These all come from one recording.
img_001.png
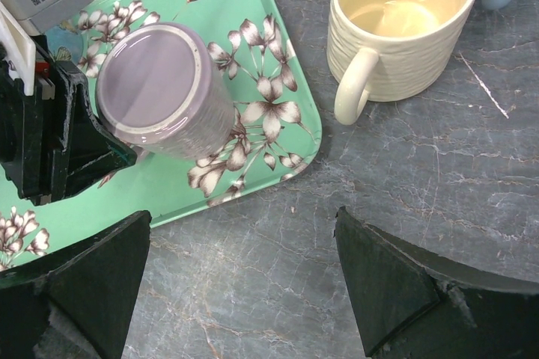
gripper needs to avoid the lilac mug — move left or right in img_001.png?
Right
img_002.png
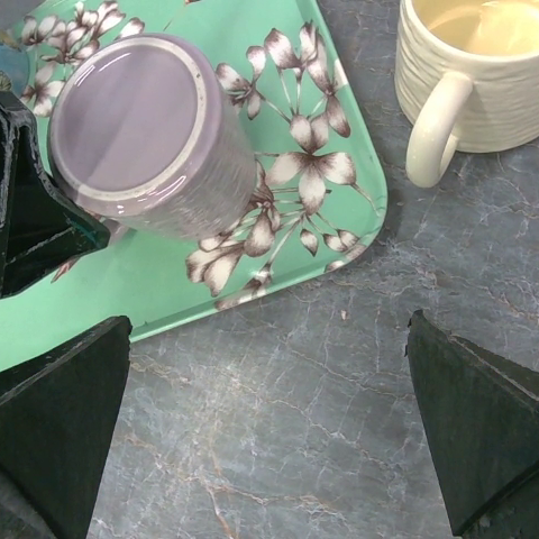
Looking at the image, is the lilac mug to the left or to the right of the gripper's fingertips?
Left
